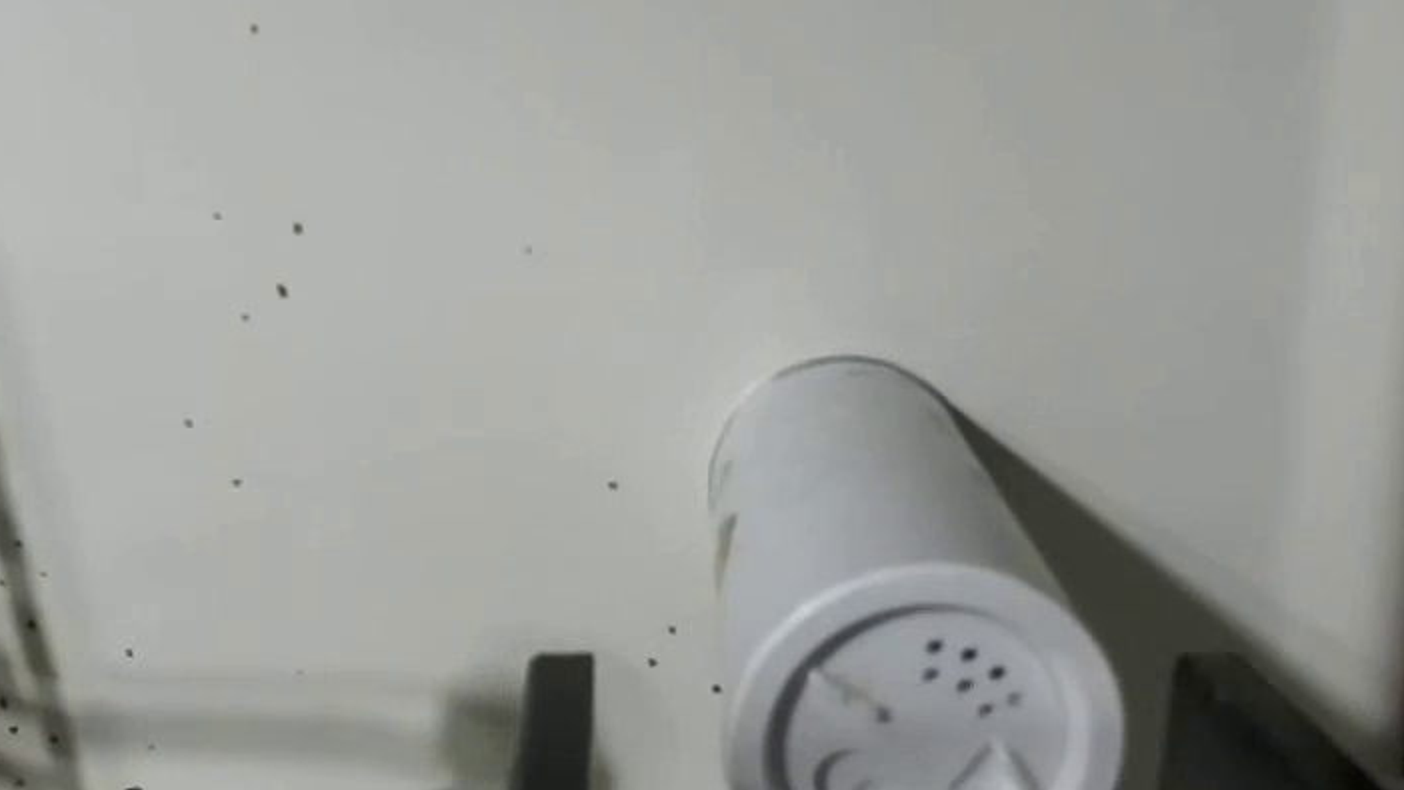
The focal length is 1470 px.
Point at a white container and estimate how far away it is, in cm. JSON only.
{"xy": [927, 727], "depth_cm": 15.5}
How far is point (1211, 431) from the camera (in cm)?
23.2
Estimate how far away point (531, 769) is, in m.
0.134
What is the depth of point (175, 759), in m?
0.262
